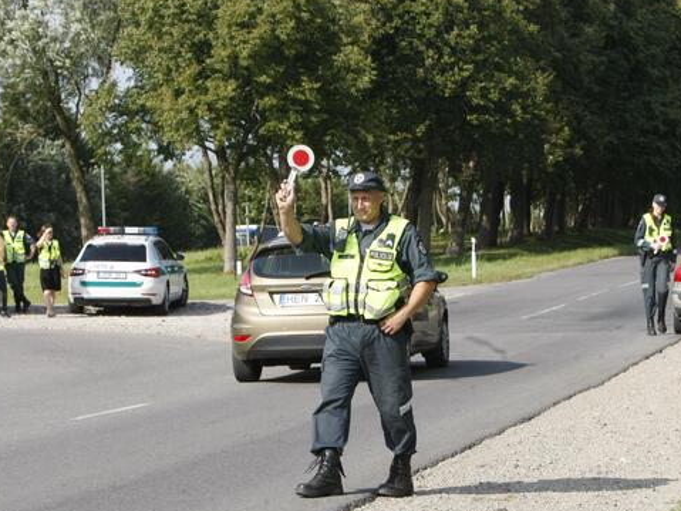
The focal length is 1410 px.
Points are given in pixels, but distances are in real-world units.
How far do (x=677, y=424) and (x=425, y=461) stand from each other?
286 cm

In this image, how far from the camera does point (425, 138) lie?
169 feet

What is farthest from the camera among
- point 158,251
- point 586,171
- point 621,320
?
point 586,171

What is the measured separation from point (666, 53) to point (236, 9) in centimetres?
2894

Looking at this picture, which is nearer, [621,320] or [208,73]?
[621,320]

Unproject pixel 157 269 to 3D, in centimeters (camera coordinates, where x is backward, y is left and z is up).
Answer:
(-2837, 369, -29)

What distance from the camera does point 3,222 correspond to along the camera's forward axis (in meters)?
64.6

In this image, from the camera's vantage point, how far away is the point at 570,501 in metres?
8.25

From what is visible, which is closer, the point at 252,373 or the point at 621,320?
the point at 252,373

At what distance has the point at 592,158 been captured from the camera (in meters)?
60.5

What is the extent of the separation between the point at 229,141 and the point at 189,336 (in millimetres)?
21323

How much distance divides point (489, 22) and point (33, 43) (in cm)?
1666

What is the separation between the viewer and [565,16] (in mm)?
54982

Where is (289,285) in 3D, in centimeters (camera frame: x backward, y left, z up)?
(-1513, 55, -32)

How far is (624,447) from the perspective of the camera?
1040 centimetres

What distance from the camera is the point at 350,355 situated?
8197mm

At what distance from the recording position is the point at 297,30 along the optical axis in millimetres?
41984

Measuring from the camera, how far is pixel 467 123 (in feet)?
167

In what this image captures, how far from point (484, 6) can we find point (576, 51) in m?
7.76

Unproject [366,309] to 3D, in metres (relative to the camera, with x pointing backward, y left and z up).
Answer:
(-8.12, -0.15, -0.31)

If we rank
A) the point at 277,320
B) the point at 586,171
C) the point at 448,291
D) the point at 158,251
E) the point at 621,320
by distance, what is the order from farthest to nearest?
1. the point at 586,171
2. the point at 448,291
3. the point at 158,251
4. the point at 621,320
5. the point at 277,320

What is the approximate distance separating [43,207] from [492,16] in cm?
3851

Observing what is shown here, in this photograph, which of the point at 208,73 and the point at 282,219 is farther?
the point at 208,73
